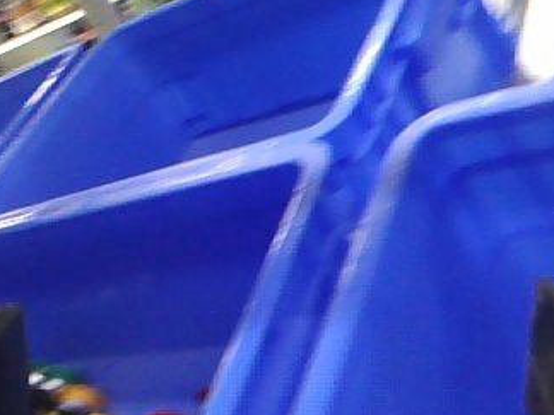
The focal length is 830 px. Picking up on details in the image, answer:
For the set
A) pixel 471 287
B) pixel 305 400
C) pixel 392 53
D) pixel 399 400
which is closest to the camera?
pixel 305 400

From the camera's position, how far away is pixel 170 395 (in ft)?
2.038

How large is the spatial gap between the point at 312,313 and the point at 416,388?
0.062 metres

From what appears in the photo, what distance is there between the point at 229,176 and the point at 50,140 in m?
0.390

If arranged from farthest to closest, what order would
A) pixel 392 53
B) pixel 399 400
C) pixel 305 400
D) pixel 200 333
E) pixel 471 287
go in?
pixel 200 333 > pixel 392 53 > pixel 471 287 > pixel 399 400 > pixel 305 400

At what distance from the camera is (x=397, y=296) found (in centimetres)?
36.4

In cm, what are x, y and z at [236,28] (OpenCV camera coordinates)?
(-4.0, -17.8, 81.7)

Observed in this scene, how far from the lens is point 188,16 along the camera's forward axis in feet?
2.735

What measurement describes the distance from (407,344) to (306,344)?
0.163ft

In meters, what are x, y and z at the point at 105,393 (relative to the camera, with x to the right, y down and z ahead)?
(-0.133, 0.143, 0.668)

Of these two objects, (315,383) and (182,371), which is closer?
(315,383)

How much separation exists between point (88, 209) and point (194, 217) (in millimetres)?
91

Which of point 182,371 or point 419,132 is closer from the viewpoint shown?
point 419,132

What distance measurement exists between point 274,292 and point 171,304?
0.236 m

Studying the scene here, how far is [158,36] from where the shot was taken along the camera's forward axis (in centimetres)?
87.3

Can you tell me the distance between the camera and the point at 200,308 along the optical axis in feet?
1.948

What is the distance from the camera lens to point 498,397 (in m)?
0.411

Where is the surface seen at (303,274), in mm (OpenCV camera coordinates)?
(12, 31, 399)

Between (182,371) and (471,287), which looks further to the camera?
(182,371)

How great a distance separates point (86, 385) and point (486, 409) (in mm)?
386

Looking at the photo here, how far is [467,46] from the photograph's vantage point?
0.615m

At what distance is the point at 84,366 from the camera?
71.3 cm

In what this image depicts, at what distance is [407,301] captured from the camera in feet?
1.209
